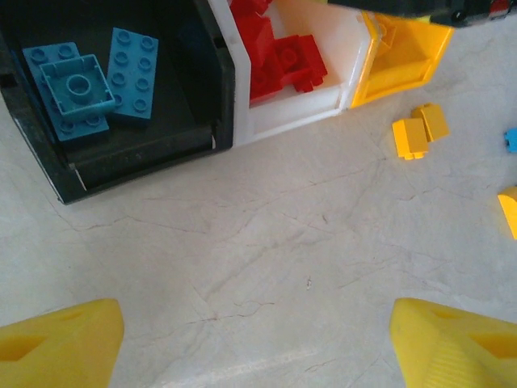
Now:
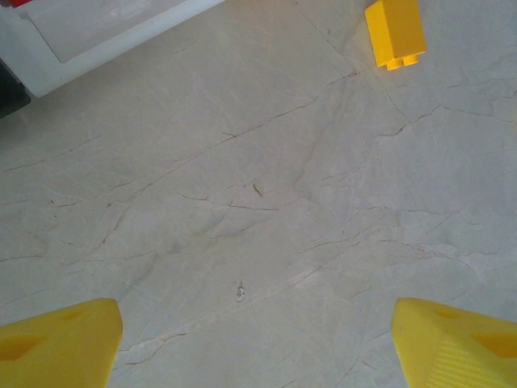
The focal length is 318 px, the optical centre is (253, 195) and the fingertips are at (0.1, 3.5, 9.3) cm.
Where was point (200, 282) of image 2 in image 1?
[286, 270]
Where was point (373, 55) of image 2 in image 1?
[396, 149]
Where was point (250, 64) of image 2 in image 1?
[327, 144]
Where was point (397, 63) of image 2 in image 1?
[410, 156]
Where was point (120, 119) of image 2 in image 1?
[258, 163]
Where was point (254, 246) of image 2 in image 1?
[319, 254]
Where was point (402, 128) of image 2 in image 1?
[413, 197]
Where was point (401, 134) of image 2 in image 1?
[412, 200]
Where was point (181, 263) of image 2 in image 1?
[277, 255]
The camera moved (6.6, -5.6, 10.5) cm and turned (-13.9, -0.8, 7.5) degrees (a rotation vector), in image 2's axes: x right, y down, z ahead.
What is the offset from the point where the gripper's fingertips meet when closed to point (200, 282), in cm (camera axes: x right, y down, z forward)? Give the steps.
In image 1: (286, 270)
Lens distortion: small
Without the rotation = (286, 270) rotated by (13.9, 0.8, -7.5) degrees = (294, 187)
Disparity in y = 187 - 282 = -95 px
Pixels from centre = 187 - 195 = -8 px
Depth = (focal length * move down - pixels from centre * move ahead) / disparity = (318 * (-5.6) - (-8) * 10.5) / (-95) = (-1780.8 - (-84)) / (-95) = -1696.8 / (-95) = 17.9 cm
Right of the camera = (x - centre x) * depth / focal length = (200 - 253) * 17.9 / 318 = -3.0 cm
Down from the camera = (y - centre y) * depth / focal length = (282 - 195) * 17.9 / 318 = 4.9 cm
Offset = (right, down, depth) - fingertips = (-3.0, 4.9, 17.9) - (0.1, 3.5, 9.3) = (-3.1, 1.4, 8.6) cm
Between the fingers? no
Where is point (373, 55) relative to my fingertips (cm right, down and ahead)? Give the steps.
In image 1: (396, 149)
Lens distortion: small
Without the rotation = (396, 149) rotated by (13.9, 0.8, -7.5) degrees = (399, 44)
Disparity in x = 399 - 373 = 26 px
Pixels from centre = 399 - 253 = 146 px
Depth = (focal length * move right - pixels from centre * move ahead) / disparity = (318 * 6.6 - 146 * 10.5) / 26 = (2098.8 - 1533) / 26 = 565.8 / 26 = 21.8 cm
Right of the camera = (x - centre x) * depth / focal length = (373 - 253) * 21.8 / 318 = 8.2 cm
Down from the camera = (y - centre y) * depth / focal length = (55 - 195) * 21.8 / 318 = -9.6 cm
Offset = (right, down, depth) - fingertips = (8.2, -9.6, 21.8) - (0.1, 3.5, 9.3) = (8.1, -13.1, 12.5) cm
Between the fingers? no
